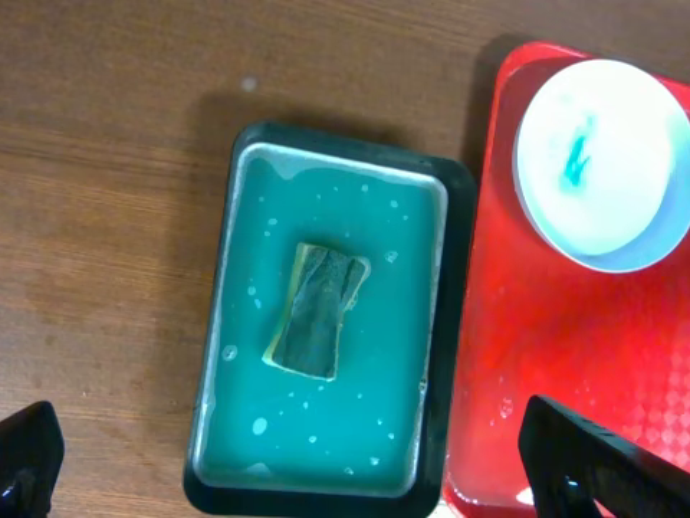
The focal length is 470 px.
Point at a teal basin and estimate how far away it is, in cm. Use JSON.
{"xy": [454, 289], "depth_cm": 37.0}
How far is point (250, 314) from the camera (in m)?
0.35
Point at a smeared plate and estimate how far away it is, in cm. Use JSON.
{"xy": [608, 161], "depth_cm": 42.7}
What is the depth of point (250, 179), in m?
0.35
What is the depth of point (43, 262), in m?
0.33
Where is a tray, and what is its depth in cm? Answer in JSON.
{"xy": [581, 361], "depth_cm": 40.9}
